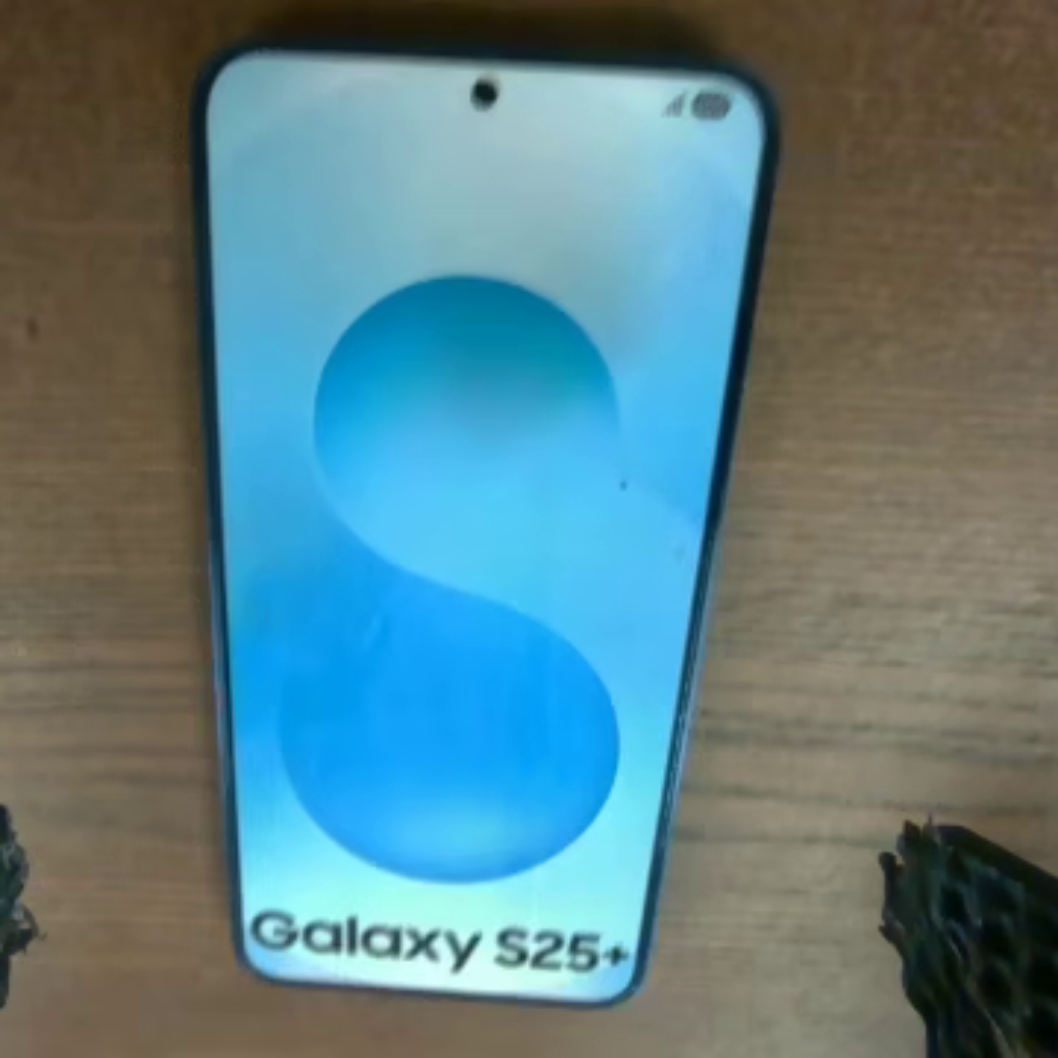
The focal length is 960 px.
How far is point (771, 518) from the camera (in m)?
0.150
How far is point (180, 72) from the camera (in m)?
0.128
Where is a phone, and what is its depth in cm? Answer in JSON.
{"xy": [480, 216], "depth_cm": 12.5}
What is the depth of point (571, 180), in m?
0.123
